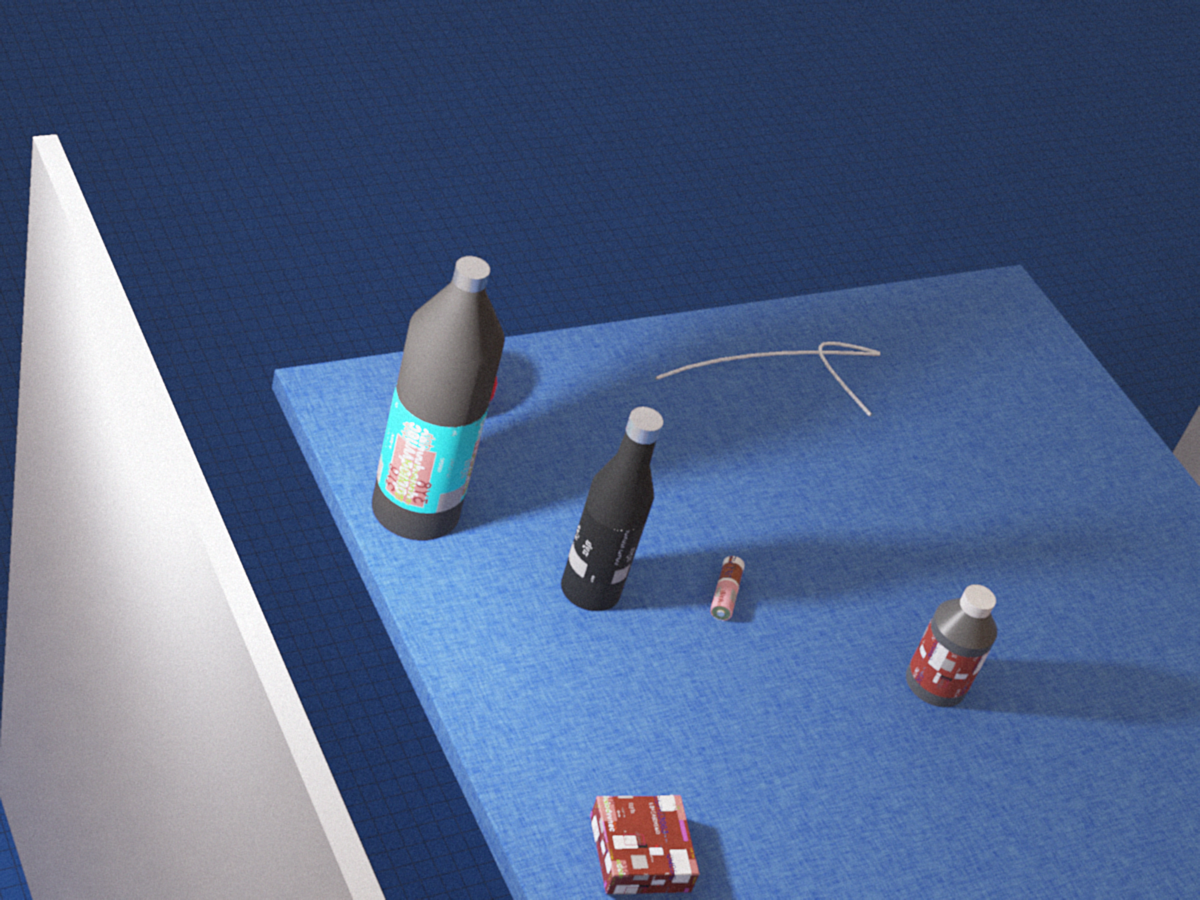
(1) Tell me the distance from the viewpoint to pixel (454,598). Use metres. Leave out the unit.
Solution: 2.07
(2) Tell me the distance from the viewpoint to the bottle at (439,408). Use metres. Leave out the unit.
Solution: 1.99
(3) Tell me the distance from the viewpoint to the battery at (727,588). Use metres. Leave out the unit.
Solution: 2.13
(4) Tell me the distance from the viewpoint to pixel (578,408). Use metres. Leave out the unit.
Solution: 2.29
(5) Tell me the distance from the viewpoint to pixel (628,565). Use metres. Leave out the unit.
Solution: 2.07
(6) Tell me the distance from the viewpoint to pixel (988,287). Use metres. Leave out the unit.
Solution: 2.61
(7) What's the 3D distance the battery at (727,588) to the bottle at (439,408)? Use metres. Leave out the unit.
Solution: 0.35
